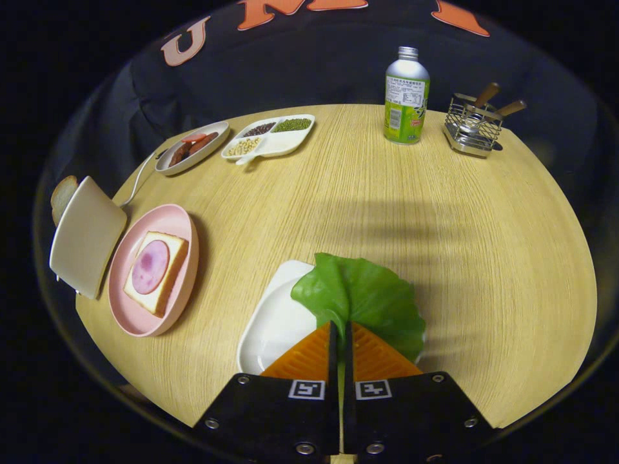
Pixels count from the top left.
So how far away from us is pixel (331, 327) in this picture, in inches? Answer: 4.9
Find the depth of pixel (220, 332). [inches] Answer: 7.0
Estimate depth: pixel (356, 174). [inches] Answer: 10.0
